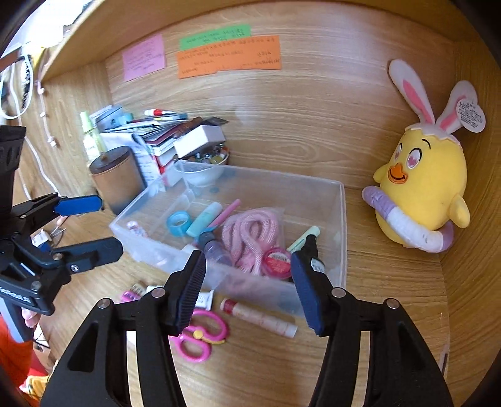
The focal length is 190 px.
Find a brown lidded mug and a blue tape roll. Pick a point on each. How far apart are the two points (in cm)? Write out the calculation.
Brown lidded mug: at (116, 178), depth ~ 27.5 cm
Blue tape roll: at (179, 223), depth ~ 28.1 cm
Offset across the image ~ 14.2 cm
Depth offset = 28.1 - 27.5 = 0.6 cm
Total distance = sqrt(offset across the image**2 + depth offset**2) = sqrt(14.2**2 + 0.6**2) = 14.2 cm
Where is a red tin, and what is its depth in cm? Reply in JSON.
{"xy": [277, 263], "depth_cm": 17.9}
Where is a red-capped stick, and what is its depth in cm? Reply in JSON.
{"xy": [260, 316], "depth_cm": 17.1}
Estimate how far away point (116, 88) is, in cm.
36.3
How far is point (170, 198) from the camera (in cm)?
29.8
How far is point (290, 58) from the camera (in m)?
0.23
